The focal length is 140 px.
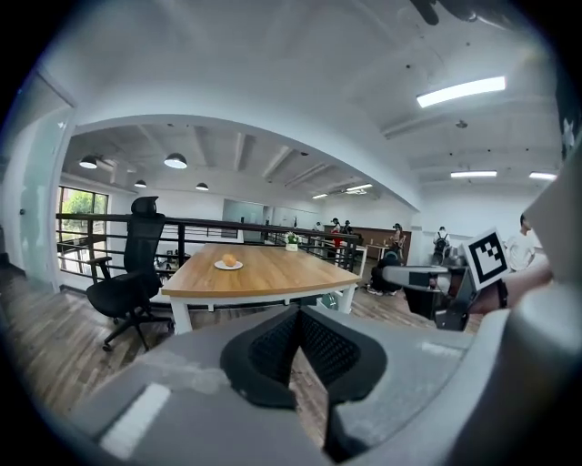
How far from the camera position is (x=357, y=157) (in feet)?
7.00

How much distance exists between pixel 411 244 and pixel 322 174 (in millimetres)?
4227

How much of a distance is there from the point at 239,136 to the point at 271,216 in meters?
3.58

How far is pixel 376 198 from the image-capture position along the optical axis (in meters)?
5.12

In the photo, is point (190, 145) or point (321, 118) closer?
point (321, 118)

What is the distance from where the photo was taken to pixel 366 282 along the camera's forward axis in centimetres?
285.0

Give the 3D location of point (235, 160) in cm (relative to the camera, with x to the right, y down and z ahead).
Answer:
(-221.7, -286.4, 476.7)

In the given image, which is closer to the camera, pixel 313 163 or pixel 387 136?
pixel 387 136

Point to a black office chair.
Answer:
(126, 286)

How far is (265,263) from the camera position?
870mm

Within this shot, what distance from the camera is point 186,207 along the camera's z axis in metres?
4.90

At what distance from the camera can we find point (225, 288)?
0.48 m

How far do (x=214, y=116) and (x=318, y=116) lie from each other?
4.996ft

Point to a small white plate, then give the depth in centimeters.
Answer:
[224,267], 67.3 centimeters

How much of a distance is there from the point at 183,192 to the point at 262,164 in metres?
3.59

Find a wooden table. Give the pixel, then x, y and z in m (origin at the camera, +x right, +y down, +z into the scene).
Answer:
(265,278), at (-0.132, 0.216, 0.631)

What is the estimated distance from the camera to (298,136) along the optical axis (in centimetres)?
160.1

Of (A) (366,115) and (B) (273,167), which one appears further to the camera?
(B) (273,167)

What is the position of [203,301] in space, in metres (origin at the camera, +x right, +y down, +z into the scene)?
(-0.341, 0.259, 0.438)

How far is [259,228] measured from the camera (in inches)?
60.83
